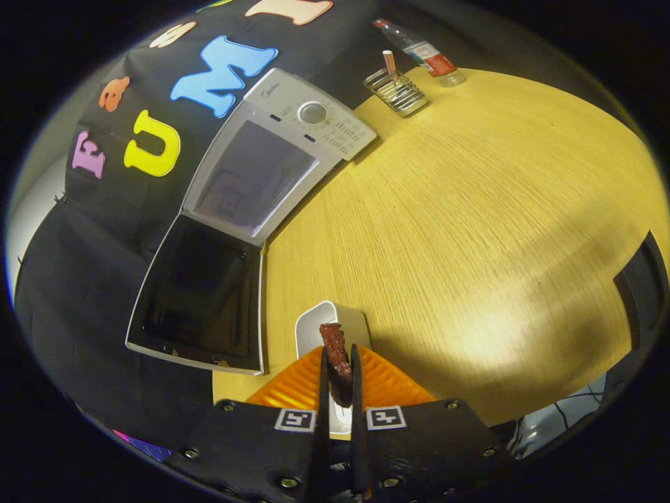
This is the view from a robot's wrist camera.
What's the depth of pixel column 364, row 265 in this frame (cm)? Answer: ~26.1 cm.
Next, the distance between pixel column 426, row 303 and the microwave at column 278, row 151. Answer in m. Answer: ~0.376 m.
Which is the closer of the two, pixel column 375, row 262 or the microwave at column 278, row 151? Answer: Pixel column 375, row 262.
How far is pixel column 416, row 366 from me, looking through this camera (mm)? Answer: ~160 mm.
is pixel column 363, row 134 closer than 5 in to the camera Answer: No.
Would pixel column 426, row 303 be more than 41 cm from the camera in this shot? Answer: No.
